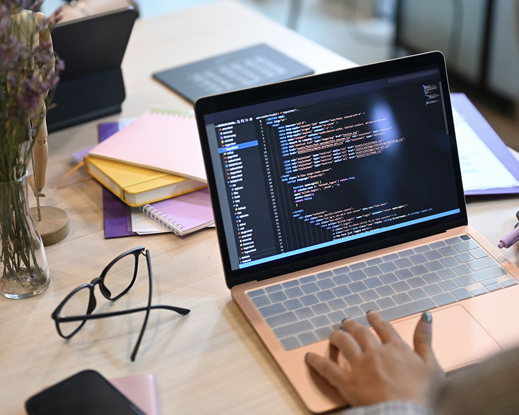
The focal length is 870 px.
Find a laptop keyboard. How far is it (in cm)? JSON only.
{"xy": [380, 289], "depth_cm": 100.1}
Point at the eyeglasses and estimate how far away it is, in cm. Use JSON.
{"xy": [111, 292], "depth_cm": 102.9}
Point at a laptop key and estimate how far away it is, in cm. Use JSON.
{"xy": [408, 308], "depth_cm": 97.7}
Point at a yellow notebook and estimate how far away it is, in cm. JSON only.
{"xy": [138, 181], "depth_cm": 116.1}
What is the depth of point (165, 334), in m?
0.97
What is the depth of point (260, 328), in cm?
96.3
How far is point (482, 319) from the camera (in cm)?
96.6
